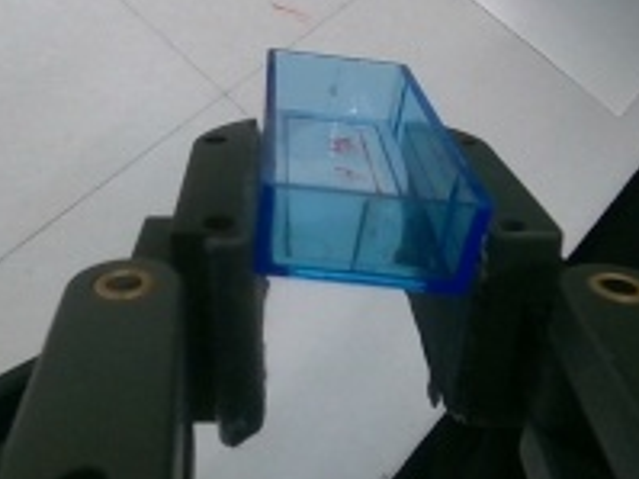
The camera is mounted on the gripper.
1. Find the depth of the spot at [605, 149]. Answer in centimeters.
Around 24 cm
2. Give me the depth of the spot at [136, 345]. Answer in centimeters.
Around 7 cm
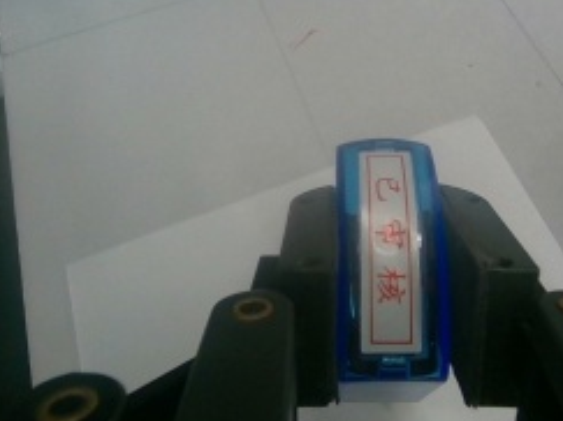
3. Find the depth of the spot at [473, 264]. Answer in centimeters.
Around 7 cm
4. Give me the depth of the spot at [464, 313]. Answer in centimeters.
Around 8 cm
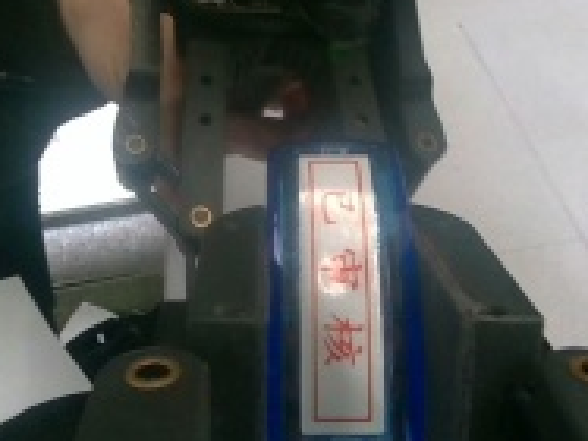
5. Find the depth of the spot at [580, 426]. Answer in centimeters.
Around 6 cm
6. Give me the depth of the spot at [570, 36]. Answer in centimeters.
Around 44 cm
